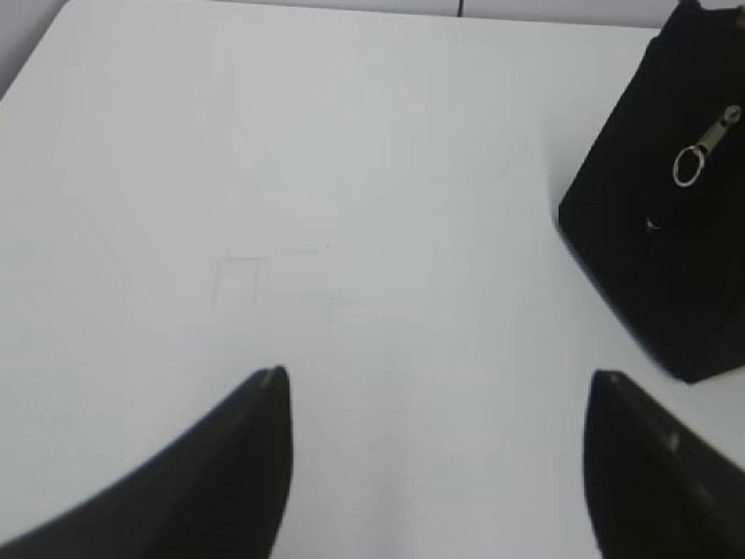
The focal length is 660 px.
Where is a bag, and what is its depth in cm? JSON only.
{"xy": [697, 207], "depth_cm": 34.0}
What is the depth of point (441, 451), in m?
0.346
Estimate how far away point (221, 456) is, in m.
0.087
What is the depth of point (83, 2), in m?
0.625
